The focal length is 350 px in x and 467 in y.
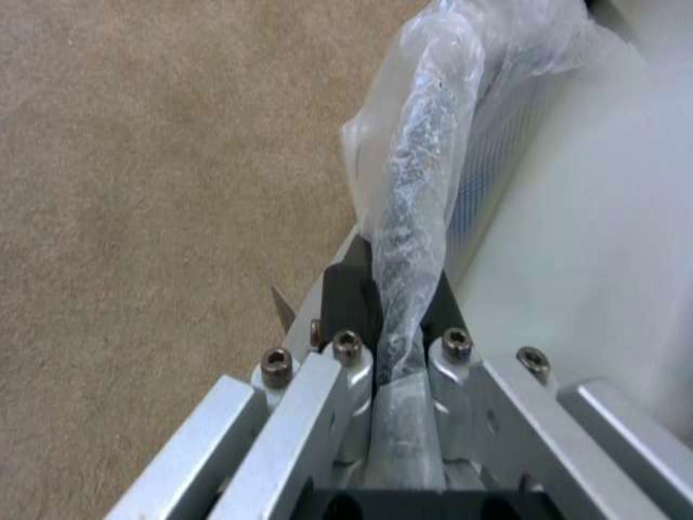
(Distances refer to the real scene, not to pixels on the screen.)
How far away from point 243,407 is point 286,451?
0.055 ft

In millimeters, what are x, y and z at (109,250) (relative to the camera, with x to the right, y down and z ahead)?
(-265, -11, 386)

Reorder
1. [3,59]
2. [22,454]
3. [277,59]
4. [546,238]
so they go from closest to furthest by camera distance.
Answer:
1. [546,238]
2. [22,454]
3. [3,59]
4. [277,59]

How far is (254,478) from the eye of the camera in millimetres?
60

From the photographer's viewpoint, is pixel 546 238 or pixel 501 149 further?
pixel 546 238

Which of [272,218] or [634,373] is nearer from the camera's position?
[634,373]

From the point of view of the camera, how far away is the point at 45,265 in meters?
0.359

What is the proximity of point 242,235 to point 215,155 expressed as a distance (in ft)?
0.302

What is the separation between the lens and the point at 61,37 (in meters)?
0.431

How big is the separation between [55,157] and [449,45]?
1.498 ft

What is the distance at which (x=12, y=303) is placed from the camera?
34.0 centimetres

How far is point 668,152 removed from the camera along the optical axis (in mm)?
177

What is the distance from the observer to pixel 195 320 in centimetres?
39.9

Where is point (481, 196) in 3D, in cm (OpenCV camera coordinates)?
(7.0, -2.7, 18.3)

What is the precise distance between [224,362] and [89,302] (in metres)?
0.147

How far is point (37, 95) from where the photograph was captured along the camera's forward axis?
40.2 centimetres

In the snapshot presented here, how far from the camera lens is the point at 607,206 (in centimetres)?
19.3
